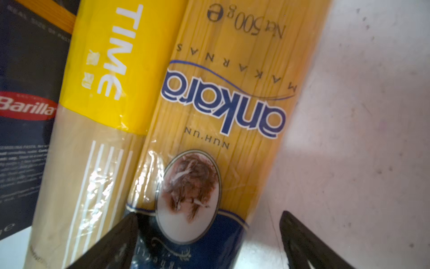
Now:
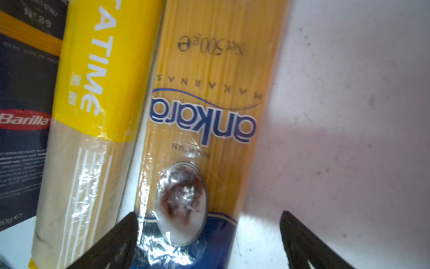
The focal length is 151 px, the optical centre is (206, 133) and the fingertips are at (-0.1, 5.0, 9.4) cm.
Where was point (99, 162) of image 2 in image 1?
[116, 160]
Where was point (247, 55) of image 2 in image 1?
[286, 40]
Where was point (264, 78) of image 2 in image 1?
[301, 67]
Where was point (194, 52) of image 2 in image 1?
[226, 26]
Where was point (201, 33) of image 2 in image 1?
[238, 6]
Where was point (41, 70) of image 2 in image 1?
[49, 47]
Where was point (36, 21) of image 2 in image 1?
out of view
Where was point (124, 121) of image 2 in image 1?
[148, 109]
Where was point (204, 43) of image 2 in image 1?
[240, 18]
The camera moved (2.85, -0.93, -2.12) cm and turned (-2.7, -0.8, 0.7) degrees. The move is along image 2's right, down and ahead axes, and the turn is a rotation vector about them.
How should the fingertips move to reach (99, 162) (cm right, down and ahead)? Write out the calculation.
Same point in image 1: (116, 160)
Lens distortion: small
With the camera's turn undone = (116, 160) rotated by (2.7, 0.8, -0.7) degrees = (120, 154)
Shift in x = 120 - 99 = 21 px
Pixels from centre = 120 - 206 = -86 px
Depth = (focal length × move right - pixels from centre × move ahead) / shift = (151 × 2.85 - (-86) × (-2.12)) / 21 = (430.35 - 182.32) / 21 = 248.03 / 21 = 11.8 cm
Right of the camera ≈ -8.4 cm
Down from the camera ≈ 2.1 cm
Offset = (right, down, depth) - fingertips = (-8.4, 2.1, 11.8) - (-0.1, 5.0, 9.4) = (-8.3, -2.9, 2.4) cm
Would the fingertips close on that exact spot? no
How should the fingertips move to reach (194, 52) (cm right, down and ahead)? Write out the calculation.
Same point in image 1: (226, 26)
Lens distortion: small
With the camera's turn undone = (226, 26) rotated by (2.7, 0.8, -0.7) degrees = (228, 14)
Shift in y = 14 - 52 = -38 px
Pixels from centre = 14 - 133 = -119 px
Depth = (focal length × move down - pixels from centre × move ahead) / shift = (151 × (-0.93) - (-119) × (-2.12)) / (-38) = (-140.43 - 252.28) / (-38) = -392.71 / (-38) = 10.3 cm
Right of the camera ≈ -0.8 cm
Down from the camera ≈ -5.2 cm
Offset = (right, down, depth) - fingertips = (-0.8, -5.2, 10.3) - (-0.1, 5.0, 9.4) = (-0.7, -10.2, 0.9) cm
Would the fingertips close on that exact spot? no
